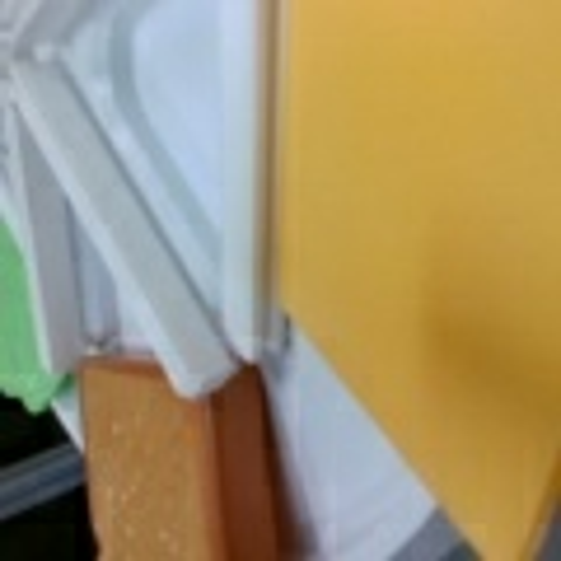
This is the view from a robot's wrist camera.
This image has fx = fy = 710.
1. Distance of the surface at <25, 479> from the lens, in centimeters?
The surface at <25, 479> sits about 48.7 cm away.
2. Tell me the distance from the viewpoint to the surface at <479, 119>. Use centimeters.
Close to 7.2 cm.
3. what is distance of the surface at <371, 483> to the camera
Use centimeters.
I'd say 12.7 cm.
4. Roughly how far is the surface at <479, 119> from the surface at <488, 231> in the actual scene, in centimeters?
Approximately 1.1 cm.
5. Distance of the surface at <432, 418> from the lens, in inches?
The depth is 3.5 in.
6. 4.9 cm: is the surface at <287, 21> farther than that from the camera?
Yes.
